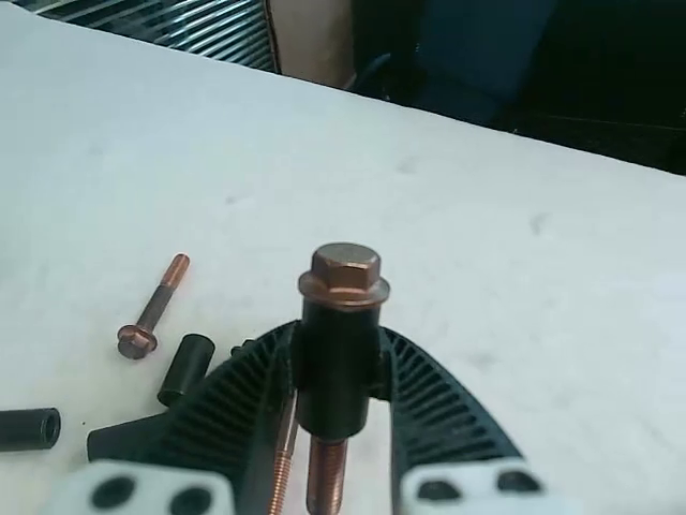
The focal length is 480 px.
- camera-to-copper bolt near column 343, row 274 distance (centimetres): 11
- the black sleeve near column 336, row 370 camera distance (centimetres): 12
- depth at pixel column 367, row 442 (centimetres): 23
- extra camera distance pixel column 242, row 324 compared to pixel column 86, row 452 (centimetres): 6
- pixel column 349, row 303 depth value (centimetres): 11
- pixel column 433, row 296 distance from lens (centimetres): 30
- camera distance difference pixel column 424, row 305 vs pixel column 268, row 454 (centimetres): 20
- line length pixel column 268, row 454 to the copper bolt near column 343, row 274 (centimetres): 4
